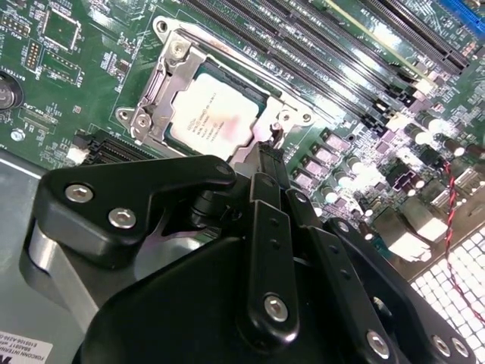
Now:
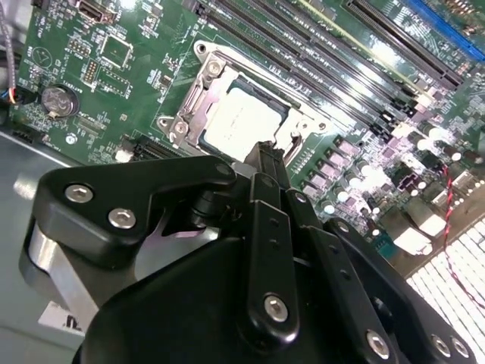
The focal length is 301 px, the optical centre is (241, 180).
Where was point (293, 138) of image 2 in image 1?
[273, 132]
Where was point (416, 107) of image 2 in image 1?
[414, 94]
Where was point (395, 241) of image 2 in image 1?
[389, 246]
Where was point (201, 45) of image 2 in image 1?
[162, 23]
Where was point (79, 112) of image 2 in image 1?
[25, 104]
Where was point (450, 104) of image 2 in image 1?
[453, 91]
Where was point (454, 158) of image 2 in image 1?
[456, 153]
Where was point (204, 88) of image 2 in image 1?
[168, 74]
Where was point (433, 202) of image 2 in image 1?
[432, 203]
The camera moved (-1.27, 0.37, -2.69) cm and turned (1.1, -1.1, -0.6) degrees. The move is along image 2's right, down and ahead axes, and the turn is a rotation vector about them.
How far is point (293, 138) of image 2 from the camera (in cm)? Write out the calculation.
In image 1: (273, 132)
Lens distortion: small
Corrected for the turn = (273, 132) rotated by (-1.1, 1.1, 0.6) degrees = (279, 138)
Parallax in x = 279 - 293 = -14 px
Pixels from centre = 279 - 241 = 38 px
Depth = (focal length × move right - pixels from centre × move ahead) / parallax = (301 × (-1.27) - 38 × (-2.69)) / (-14) = (-382.27 - (-102.22)) / (-14) = -280.05 / (-14) = 20.0 cm
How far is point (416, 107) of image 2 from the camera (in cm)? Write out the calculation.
In image 1: (414, 94)
Lens distortion: small
Corrected for the turn = (414, 94) rotated by (-1.1, 1.1, 0.6) degrees = (422, 101)
Parallax in x = 422 - 416 = 6 px, too small to triangulate
Depth by eye ≈ 18.4 cm
